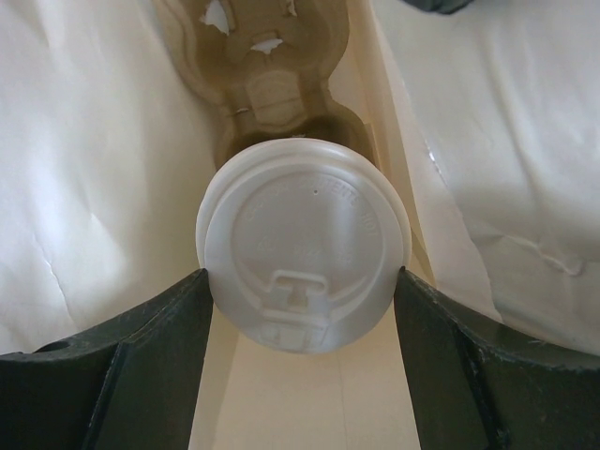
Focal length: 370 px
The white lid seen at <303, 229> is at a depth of 6 inches.
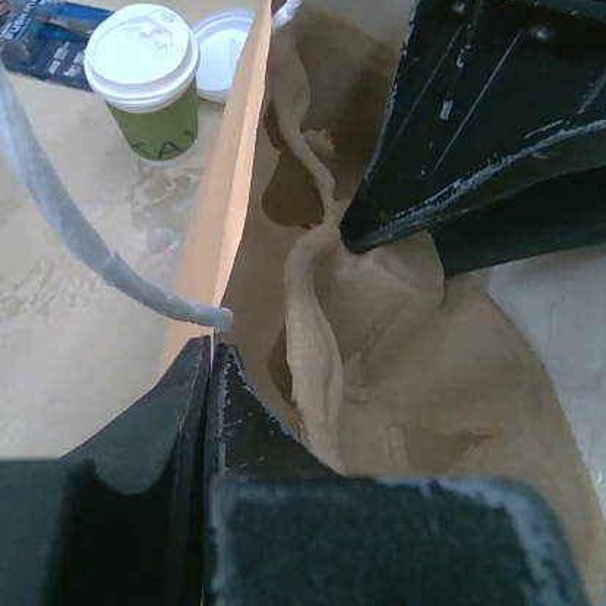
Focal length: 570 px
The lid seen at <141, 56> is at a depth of 17 inches.
